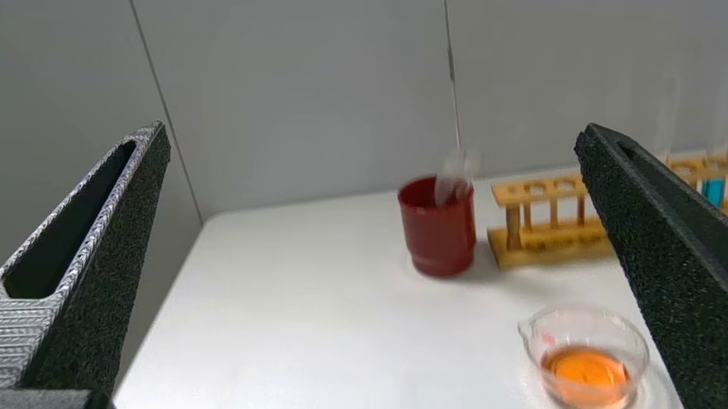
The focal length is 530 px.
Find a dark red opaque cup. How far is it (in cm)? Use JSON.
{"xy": [439, 225], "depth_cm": 55.1}
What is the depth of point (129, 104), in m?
0.77
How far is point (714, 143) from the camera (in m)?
0.70
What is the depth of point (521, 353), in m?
0.46
